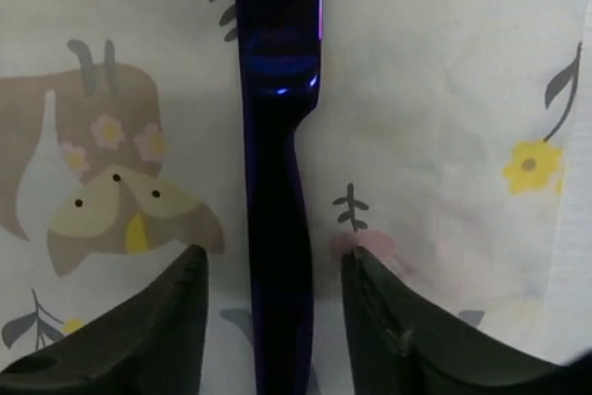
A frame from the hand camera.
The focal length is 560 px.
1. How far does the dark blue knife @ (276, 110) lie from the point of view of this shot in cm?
13.4
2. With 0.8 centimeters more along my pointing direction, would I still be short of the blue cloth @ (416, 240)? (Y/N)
blue cloth not found
